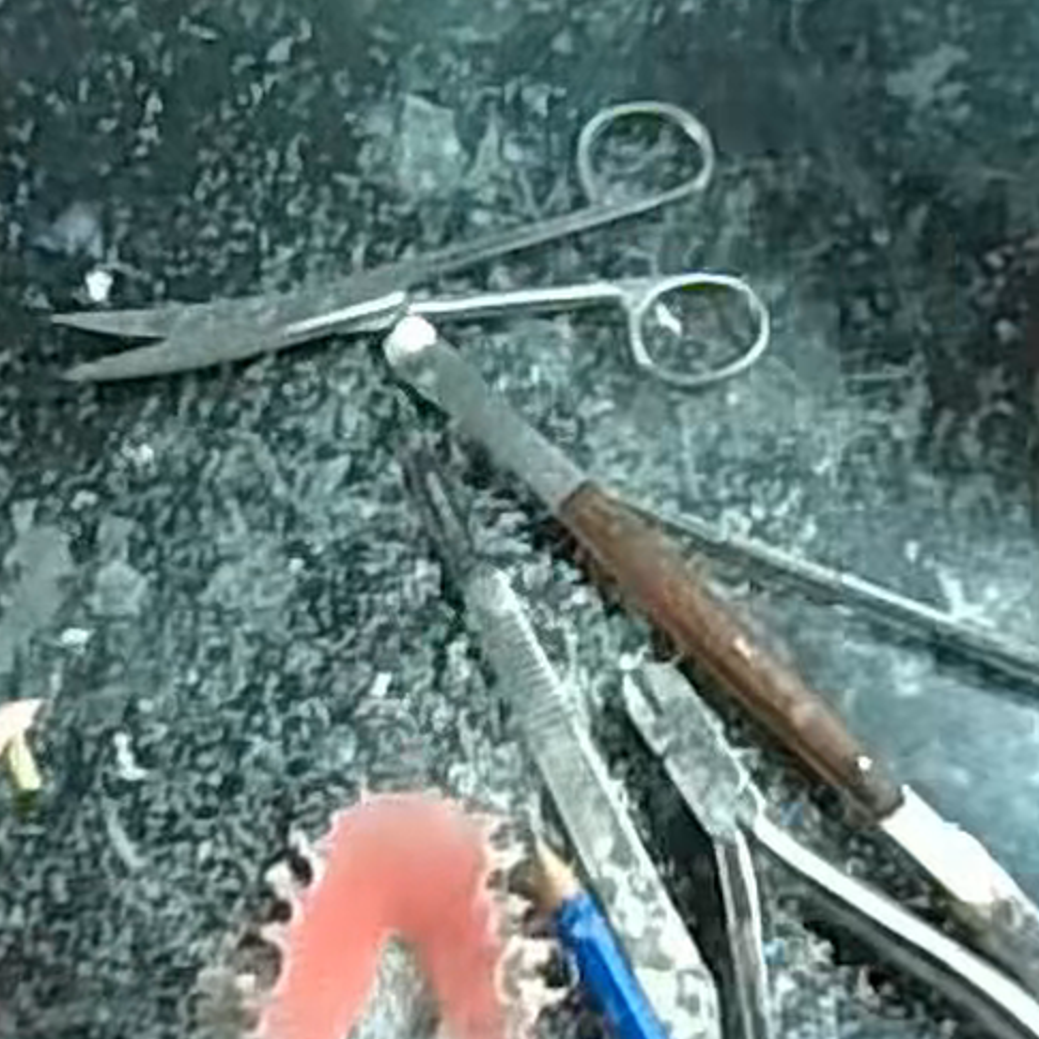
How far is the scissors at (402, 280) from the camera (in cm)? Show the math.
Opposite edges: (81, 385), (715, 144)
Real size across the view ≈ 13.9 cm
Size in the image = √((715 − 81)² + (385 − 144)²) = 678 px
Focal length ≈ 1700 px
Depth = focal length × real size ÷ size in the image = 1700 × 13.9 ÷ 678 = 34.9 cm
